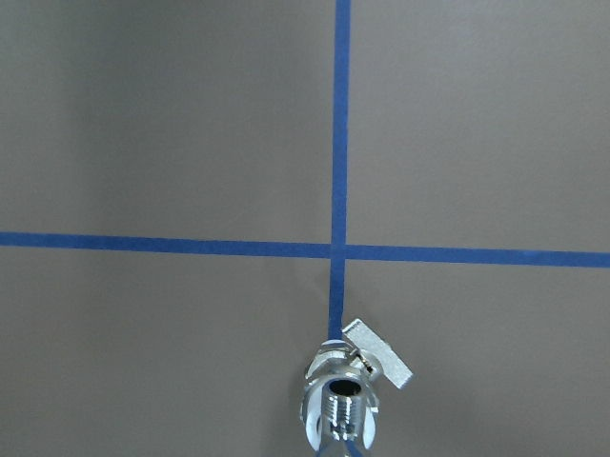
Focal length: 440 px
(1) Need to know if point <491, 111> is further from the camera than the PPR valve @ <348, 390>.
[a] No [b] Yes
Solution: b
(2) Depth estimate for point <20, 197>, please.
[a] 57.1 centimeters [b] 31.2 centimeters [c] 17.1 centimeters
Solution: b
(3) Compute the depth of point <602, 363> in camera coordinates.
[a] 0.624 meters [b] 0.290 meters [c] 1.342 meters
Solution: b
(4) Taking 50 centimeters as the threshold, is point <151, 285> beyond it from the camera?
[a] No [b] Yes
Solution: a
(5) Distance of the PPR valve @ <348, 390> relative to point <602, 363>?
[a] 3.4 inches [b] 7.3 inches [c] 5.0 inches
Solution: b
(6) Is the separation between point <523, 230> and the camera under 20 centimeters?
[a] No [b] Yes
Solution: a
